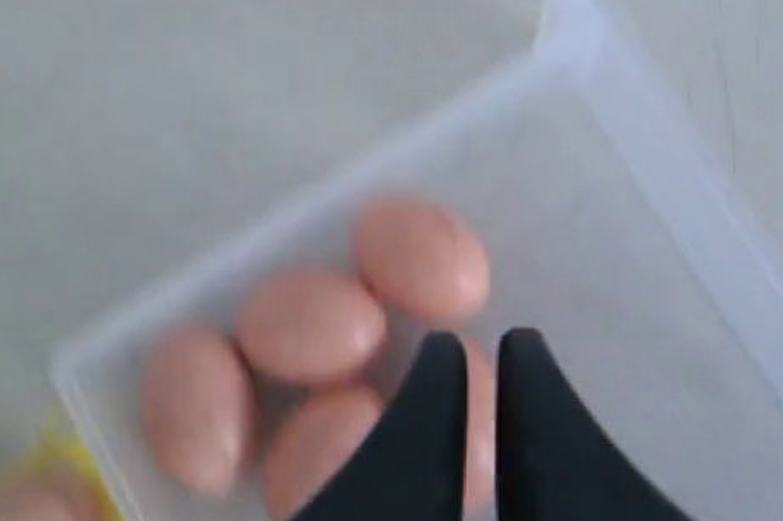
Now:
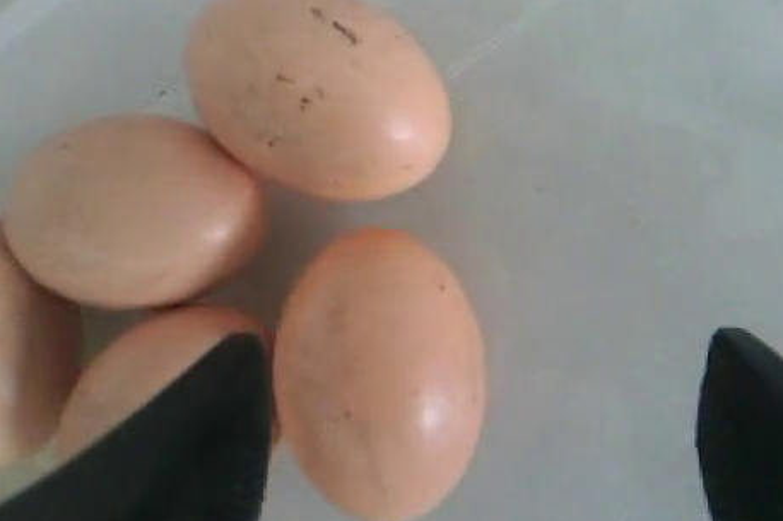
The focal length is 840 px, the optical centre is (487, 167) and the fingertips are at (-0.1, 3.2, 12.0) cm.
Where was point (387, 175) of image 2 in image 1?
[456, 305]
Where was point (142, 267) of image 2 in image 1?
[320, 357]
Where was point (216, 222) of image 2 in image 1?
[364, 332]
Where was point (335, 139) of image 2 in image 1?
[432, 284]
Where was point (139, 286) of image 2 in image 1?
[318, 368]
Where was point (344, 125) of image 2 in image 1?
[437, 276]
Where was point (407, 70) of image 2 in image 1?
[469, 251]
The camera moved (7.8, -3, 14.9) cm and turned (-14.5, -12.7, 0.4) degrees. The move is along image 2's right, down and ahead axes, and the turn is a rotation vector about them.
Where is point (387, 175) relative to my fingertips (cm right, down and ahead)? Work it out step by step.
In image 1: (456, 305)
Lens distortion: small
With the camera's turn undone = (456, 305) rotated by (14.5, 12.7, -0.4) degrees = (645, 90)
Shift in x = 645 - 387 = 258 px
Pixels from centre = 645 - 487 = 158 px
Depth = (focal length * move right - pixels from centre * move ahead) / shift = (840 * 7.8 - 158 * 14.9) / 258 = (6552 - 2354.2) / 258 = 4197.8 / 258 = 16.3 cm
Right of the camera = (x - centre x) * depth / focal length = (387 - 487) * 16.3 / 840 = -1.9 cm
Down from the camera = (y - centre y) * depth / focal length = (175 - 167) * 16.3 / 840 = 0.2 cm
Offset = (right, down, depth) - fingertips = (-1.9, 0.2, 16.3) - (-0.1, 3.2, 12.0) = (-1.8, -3.0, 4.3) cm
If I closed now, would that point be between the fingertips? no
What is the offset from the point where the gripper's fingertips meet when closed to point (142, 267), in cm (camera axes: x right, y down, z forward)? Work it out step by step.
In image 1: (320, 357)
Lens distortion: small
With the camera's turn undone = (320, 357) rotated by (14.5, 12.7, -0.4) degrees = (512, 139)
Shift in x = 512 - 142 = 370 px
Pixels from centre = 512 - 487 = 25 px
Depth = (focal length * move right - pixels from centre * move ahead) / shift = (840 * 7.8 - 25 * 14.9) / 370 = (6552 - 372.5) / 370 = 6179.5 / 370 = 16.7 cm
Right of the camera = (x - centre x) * depth / focal length = (142 - 487) * 16.7 / 840 = -6.9 cm
Down from the camera = (y - centre y) * depth / focal length = (267 - 167) * 16.7 / 840 = 2.0 cm
Offset = (right, down, depth) - fingertips = (-6.9, 2.0, 16.7) - (-0.1, 3.2, 12.0) = (-6.8, -1.2, 4.7) cm
If I closed now, would that point be between the fingertips? no
